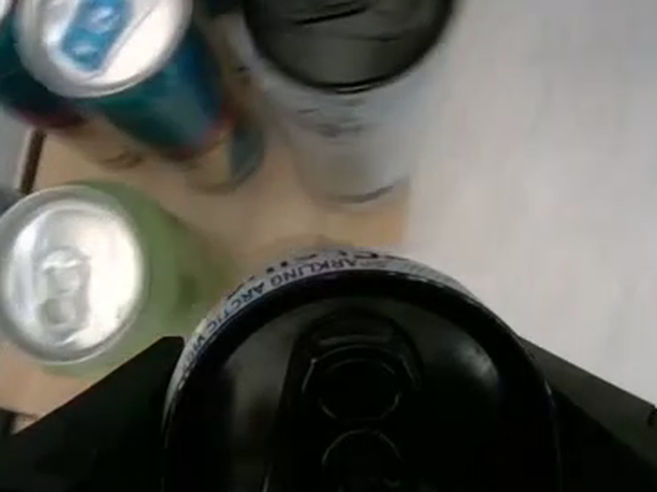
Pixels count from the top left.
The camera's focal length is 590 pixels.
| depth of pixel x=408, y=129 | 17.5 cm. |
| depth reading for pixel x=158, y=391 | 8.5 cm. |
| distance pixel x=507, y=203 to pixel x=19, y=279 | 25.1 cm. |
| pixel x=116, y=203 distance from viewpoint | 17.3 cm. |
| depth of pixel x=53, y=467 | 5.8 cm. |
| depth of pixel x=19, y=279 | 17.1 cm. |
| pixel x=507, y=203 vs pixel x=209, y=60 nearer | Pixel x=209, y=60. |
